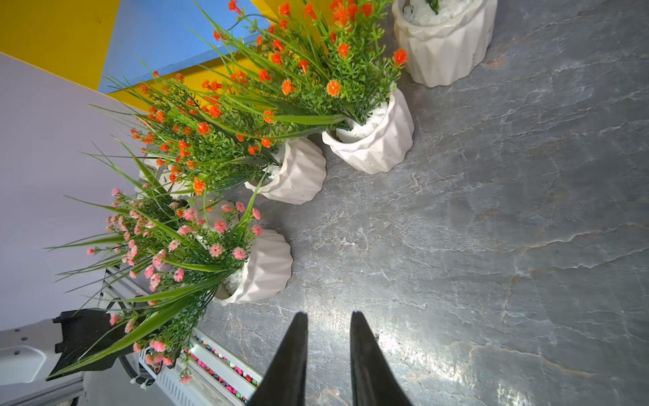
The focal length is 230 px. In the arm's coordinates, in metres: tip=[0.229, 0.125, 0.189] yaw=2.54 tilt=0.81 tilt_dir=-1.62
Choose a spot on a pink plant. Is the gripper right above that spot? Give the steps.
Pink plant: at (217, 248)
Spot straight below the gripper: (407, 279)
Error right in the image ≈ -0.132 m
Error up in the image ≈ 0.028 m
Image right, in the arm's axes = (cos(yaw), sin(yaw)) = (cos(2.54), sin(2.54)) = (-0.824, 0.566)
Image up, in the arm's axes = (-sin(yaw), cos(yaw)) = (-0.566, -0.824)
Move = error right × image right + error up × image up = -0.132 × (-0.824, 0.566) + 0.028 × (-0.566, -0.824) = (0.093, -0.098) m
Goal = tip + move = (0.229, 0.125) + (0.093, -0.098) = (0.322, 0.027) m
Length of the move = √(0.093² + (-0.098)²) = 0.135 m
Lined up (within 0.02 m)? 0.135 ≥ 0.02, so no
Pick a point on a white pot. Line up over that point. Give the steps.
White pot: at (445, 48)
Spot straight below the gripper: (407, 279)
Error right in the image ≈ 0.056 m
Error up in the image ≈ 0.199 m
Image right, in the arm's axes = (cos(yaw), sin(yaw)) = (cos(2.54), sin(2.54)) = (-0.824, 0.566)
Image up, in the arm's axes = (-sin(yaw), cos(yaw)) = (-0.566, -0.824)
Move = error right × image right + error up × image up = 0.056 × (-0.824, 0.566) + 0.199 × (-0.566, -0.824) = (-0.159, -0.132) m
Goal = tip + move = (0.229, 0.125) + (-0.159, -0.132) = (0.070, -0.007) m
Length of the move = √((-0.159)² + (-0.132)²) = 0.207 m
Lined up before moving (within 0.02 m)? 0.207 ≥ 0.02, so no
